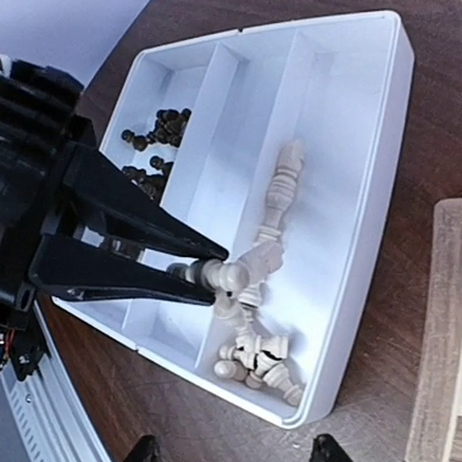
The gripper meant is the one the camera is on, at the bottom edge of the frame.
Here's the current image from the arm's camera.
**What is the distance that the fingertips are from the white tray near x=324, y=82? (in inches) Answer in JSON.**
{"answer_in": 11.0}

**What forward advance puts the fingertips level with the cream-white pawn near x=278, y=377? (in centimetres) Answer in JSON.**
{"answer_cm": 12.5}

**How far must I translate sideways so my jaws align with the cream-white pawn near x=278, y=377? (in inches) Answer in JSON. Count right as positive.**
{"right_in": 1.1}

